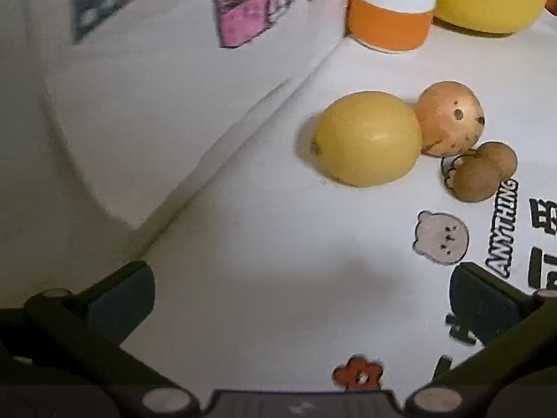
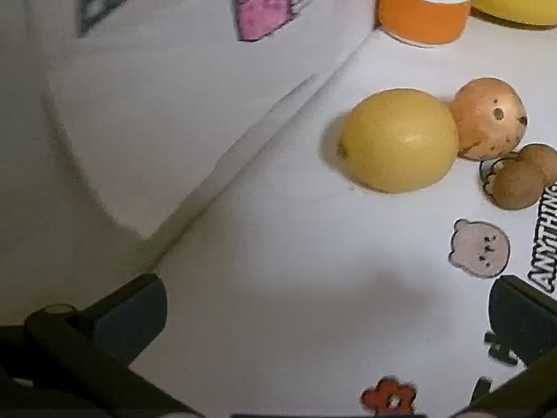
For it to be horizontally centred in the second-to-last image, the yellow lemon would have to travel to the left.
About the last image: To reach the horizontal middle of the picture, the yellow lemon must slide left.
